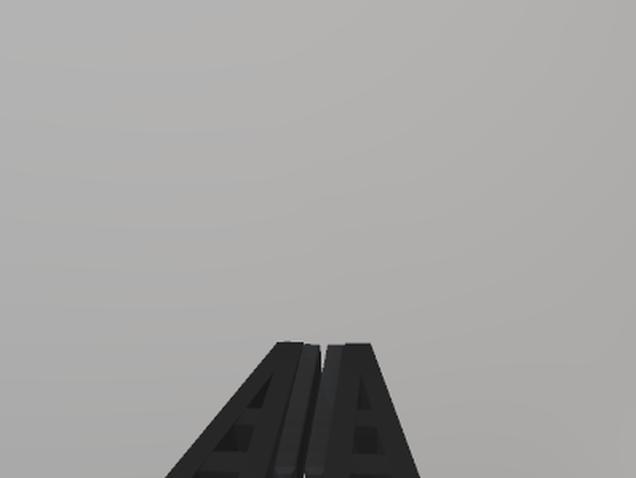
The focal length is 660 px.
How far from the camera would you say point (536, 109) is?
0.108 meters

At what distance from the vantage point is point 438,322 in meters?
0.128

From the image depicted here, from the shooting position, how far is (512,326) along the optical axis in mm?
127

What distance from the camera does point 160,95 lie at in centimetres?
11.4

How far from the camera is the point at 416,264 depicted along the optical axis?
0.404 feet

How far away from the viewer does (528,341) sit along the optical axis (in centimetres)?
12.8

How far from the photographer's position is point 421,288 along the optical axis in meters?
0.125

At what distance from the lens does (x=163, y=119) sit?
4.58 inches

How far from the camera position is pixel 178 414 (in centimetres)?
14.4
